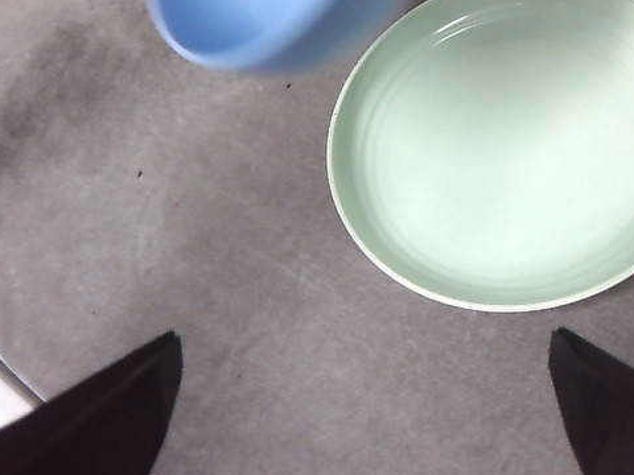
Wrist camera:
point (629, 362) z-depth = 27 cm
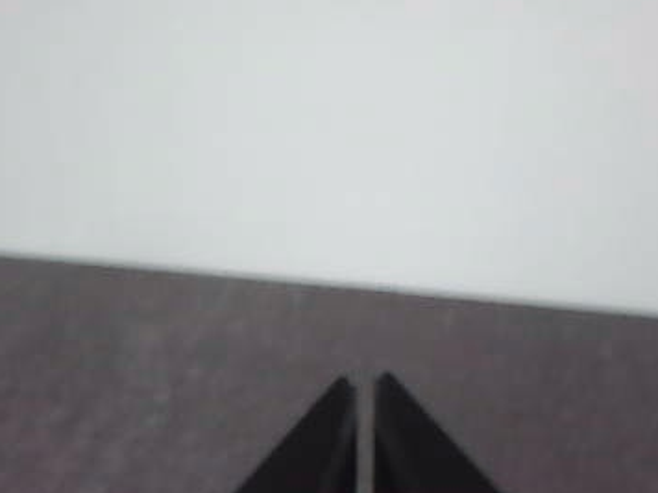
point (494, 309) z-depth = 77 cm
